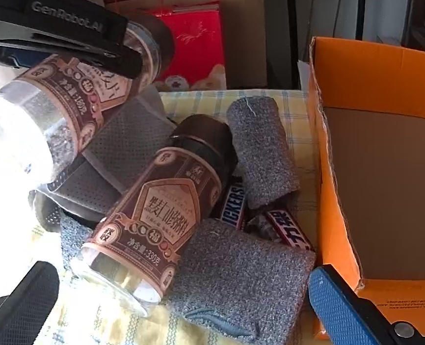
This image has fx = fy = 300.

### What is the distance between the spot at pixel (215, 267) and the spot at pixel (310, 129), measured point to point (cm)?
21.2

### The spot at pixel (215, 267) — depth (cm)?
18.7

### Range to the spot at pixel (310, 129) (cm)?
33.2

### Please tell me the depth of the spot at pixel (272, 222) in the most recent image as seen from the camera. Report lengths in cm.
22.6

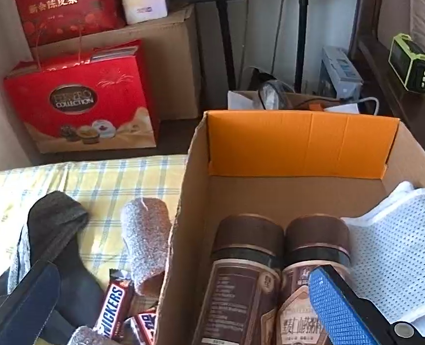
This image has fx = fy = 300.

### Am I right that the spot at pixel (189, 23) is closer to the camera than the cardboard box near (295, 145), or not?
No.

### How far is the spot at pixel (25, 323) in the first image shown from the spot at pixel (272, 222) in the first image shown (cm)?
18.7

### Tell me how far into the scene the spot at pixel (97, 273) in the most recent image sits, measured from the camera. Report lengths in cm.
29.1

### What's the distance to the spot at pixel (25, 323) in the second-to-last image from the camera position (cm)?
6.9

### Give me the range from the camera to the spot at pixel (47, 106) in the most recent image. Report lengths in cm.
58.8

